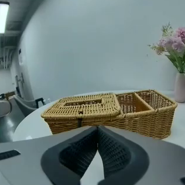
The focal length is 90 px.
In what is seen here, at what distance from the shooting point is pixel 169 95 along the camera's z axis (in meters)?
0.39

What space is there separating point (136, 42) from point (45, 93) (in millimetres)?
1637

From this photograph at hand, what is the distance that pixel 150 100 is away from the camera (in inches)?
10.71

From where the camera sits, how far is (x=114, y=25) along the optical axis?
0.51 meters

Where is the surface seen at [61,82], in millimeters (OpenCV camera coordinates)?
(-412, -122, 1130)

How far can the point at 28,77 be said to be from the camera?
2.19m

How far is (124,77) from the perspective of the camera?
1.956 ft

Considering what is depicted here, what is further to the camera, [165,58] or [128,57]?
[128,57]

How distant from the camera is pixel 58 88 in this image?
1207mm

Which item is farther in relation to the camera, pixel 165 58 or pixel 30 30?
pixel 30 30

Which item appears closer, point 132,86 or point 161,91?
point 161,91

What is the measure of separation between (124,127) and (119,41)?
1.871 feet

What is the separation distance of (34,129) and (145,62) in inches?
26.60

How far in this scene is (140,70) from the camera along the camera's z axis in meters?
0.52

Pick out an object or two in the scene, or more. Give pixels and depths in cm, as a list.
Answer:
- box (108,110): 18.2 cm

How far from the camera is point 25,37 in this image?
1749 millimetres

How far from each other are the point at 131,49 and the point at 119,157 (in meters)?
0.60

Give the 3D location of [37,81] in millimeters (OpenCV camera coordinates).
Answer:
(-1165, -220, 1721)
